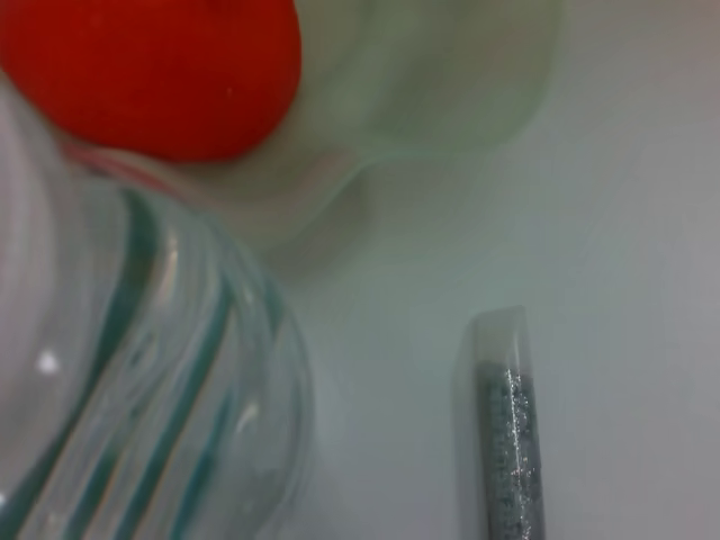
> How far does pixel (522, 398) lie from the point of view of this shot?
19.9 cm
> Give the depth of pixel (178, 152) relative to the camera.
20.4 cm
> From this vantage point, how far off is pixel (575, 210)?
22.0 cm
> Pixel (466, 300) is how far from the camera?
20.9 cm
> Looking at this photo, what's the depth of pixel (708, 394)?
20.4 cm
> Give me the range from the camera to pixel (702, 360).
20.7 cm
> How far would I have to move to get from pixel (178, 152) to pixel (708, 394) in a straight line?
17.2 cm
> Pixel (651, 152) from pixel (466, 300), distance?
8.2 cm
